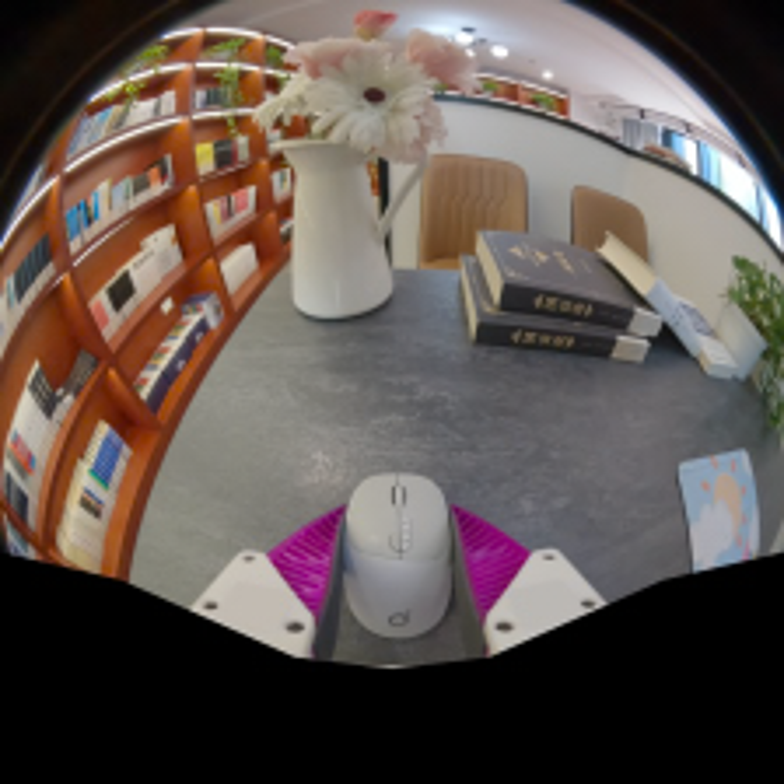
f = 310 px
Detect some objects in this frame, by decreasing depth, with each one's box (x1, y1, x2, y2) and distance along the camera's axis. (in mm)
1. tan leather chair: [420, 154, 528, 270], 943 mm
2. tan leather chair: [570, 186, 648, 262], 697 mm
3. white ceramic pitcher: [273, 140, 427, 318], 304 mm
4. black hardcover book: [462, 256, 651, 364], 289 mm
5. black hardcover book: [476, 231, 662, 336], 289 mm

